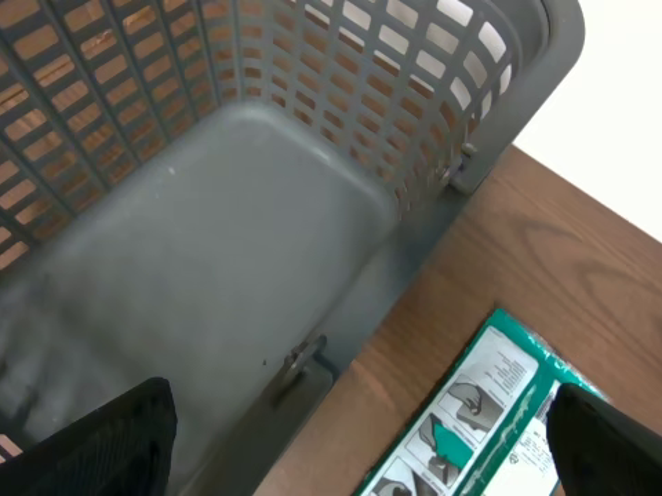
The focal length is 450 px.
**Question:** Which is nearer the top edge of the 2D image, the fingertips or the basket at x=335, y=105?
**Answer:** the basket at x=335, y=105

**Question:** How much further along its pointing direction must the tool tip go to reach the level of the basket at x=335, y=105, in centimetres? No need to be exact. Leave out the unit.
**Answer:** 35

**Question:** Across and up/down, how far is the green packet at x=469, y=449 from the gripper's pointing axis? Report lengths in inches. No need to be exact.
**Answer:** right by 4 and down by 10

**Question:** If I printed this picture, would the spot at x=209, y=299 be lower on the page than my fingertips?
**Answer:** no

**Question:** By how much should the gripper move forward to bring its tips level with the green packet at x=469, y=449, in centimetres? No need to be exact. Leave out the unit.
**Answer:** 20

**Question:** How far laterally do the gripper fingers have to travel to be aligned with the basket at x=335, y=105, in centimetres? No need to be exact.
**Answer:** left by 3

